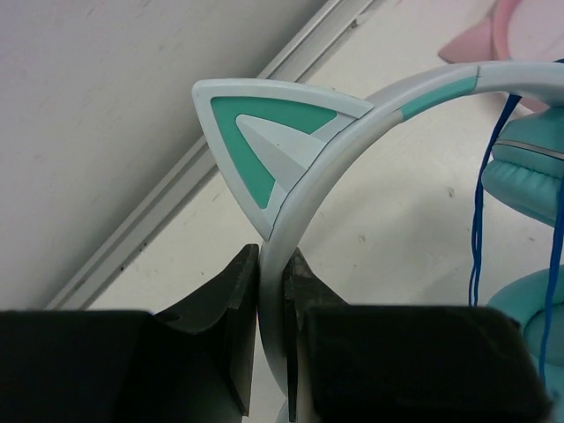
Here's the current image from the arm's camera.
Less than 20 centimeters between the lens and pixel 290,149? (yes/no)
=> Yes.
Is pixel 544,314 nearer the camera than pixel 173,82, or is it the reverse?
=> Pixel 544,314.
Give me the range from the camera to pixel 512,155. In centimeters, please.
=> Approx. 12.5 centimeters.
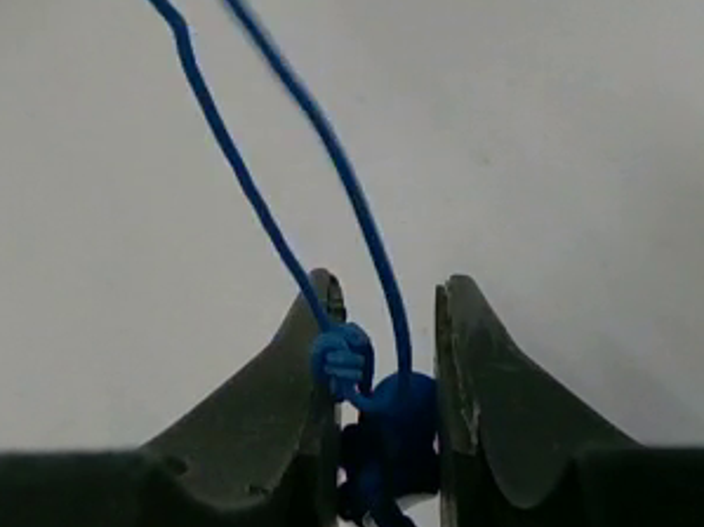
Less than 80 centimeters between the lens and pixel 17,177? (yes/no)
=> Yes.
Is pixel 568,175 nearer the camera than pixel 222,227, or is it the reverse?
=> Pixel 568,175.
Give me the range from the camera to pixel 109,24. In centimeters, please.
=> Approx. 42.7 centimeters.
